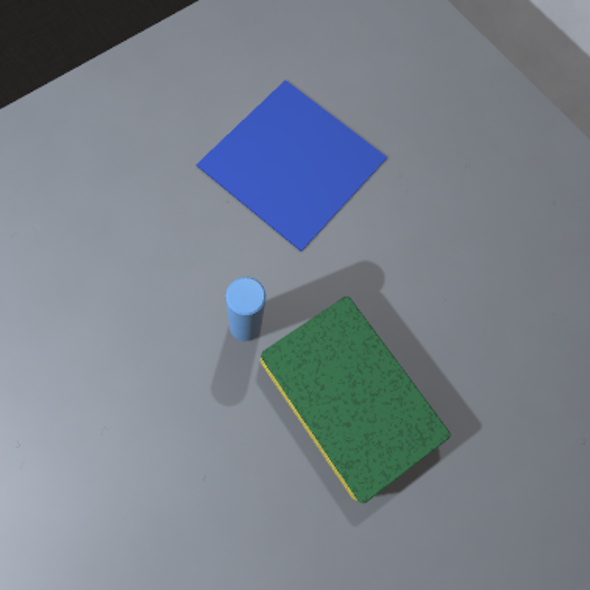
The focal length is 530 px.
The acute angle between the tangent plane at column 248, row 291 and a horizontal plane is 0°.
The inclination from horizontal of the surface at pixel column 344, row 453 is 0°.
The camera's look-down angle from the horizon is 73°.
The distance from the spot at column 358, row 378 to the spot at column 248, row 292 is 3.7 in.
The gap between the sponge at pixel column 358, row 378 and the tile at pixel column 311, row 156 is 1.9 in.
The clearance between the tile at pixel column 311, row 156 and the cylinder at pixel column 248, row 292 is 2.2 in.
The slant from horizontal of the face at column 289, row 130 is 0°.
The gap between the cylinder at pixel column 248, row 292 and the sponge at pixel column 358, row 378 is 0.5 in.
